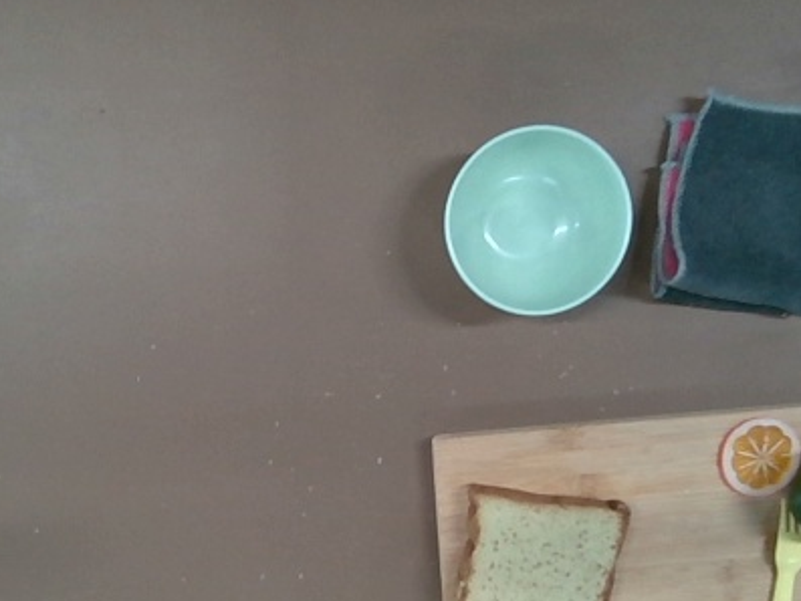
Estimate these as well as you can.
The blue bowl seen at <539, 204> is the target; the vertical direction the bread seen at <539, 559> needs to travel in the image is up.
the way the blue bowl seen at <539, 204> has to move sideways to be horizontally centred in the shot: left.
